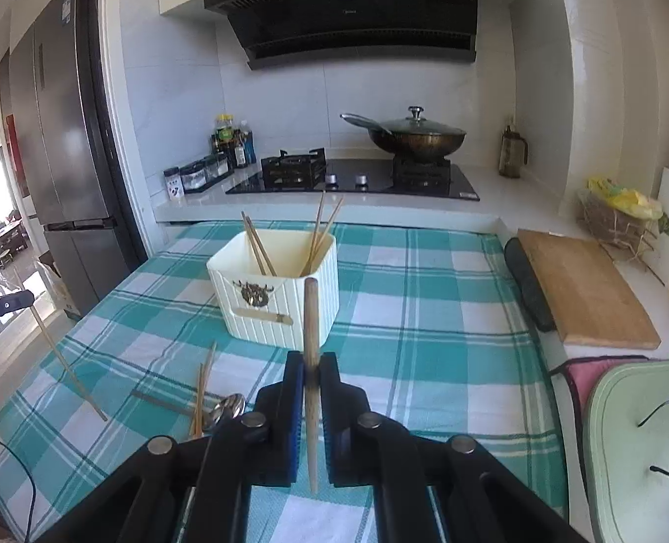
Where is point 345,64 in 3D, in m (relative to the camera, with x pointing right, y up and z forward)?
(0.062, 0.820, 1.006)

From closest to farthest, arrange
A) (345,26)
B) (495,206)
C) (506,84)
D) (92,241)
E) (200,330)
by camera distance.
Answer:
(200,330) < (495,206) < (345,26) < (506,84) < (92,241)

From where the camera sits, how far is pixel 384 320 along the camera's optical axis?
18.17 inches

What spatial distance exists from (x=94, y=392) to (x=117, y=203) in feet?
2.365

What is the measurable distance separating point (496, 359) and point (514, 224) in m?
0.374

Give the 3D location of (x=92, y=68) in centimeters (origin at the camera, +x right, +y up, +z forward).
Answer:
(-71.5, 63.4, 54.0)

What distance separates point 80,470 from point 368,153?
51.51 inches

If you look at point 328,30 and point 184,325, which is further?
point 328,30

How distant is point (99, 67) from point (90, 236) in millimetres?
703

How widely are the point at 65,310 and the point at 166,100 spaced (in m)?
1.819

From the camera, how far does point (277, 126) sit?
119.9 centimetres

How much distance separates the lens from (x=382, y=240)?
0.676 meters

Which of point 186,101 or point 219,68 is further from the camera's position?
point 219,68

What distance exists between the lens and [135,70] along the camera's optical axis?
651 millimetres

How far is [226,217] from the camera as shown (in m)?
0.819

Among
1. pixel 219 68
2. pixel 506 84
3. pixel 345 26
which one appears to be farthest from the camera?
pixel 219 68

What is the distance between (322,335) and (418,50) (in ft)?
3.365

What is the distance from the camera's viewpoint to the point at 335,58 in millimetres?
997

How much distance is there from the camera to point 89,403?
311mm

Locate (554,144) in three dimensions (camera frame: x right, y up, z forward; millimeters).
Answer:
(652, 373, 659)

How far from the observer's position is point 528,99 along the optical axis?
0.782 metres

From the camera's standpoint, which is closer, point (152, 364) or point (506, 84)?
point (152, 364)

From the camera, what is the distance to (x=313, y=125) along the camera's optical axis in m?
1.172
